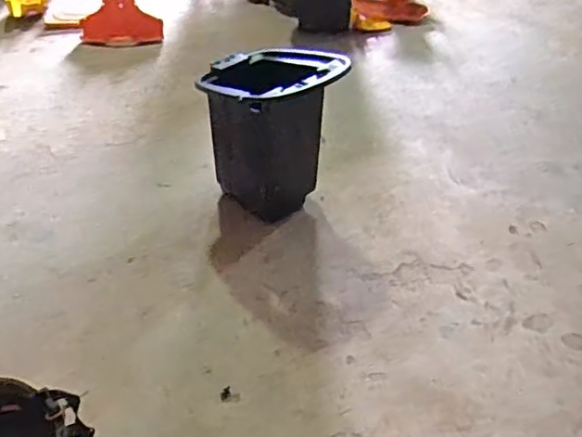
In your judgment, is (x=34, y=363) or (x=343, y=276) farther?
(x=343, y=276)

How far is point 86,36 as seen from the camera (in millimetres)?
1986

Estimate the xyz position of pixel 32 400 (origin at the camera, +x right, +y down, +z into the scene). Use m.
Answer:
(-0.397, 0.279, 0.898)

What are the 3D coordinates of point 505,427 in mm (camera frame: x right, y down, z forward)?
(346, 337, 984)

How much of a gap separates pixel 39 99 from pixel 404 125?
3.454 ft

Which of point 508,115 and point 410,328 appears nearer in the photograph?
point 410,328

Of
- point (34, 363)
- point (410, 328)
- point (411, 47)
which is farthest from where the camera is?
point (411, 47)

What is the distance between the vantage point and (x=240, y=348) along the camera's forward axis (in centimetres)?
107.4

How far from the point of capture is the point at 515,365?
1075 millimetres

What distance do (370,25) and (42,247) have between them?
1.401 meters

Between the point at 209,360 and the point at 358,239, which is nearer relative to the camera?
the point at 209,360

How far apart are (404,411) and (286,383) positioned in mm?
200

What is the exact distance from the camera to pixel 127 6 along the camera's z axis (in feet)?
6.401

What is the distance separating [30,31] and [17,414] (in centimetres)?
158.6

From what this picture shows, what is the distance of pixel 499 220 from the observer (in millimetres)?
1372

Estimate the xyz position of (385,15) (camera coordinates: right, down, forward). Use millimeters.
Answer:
(331, -716, 2128)

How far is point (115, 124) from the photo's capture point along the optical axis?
163.0 cm

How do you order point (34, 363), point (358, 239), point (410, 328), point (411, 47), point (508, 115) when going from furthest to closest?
point (411, 47) → point (508, 115) → point (358, 239) → point (410, 328) → point (34, 363)

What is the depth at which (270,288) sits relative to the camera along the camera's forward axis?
3.902ft

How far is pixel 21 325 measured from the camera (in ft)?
3.504

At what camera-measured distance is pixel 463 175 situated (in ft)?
4.877

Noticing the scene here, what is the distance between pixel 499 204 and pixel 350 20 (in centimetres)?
98.1

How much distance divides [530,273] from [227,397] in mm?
677
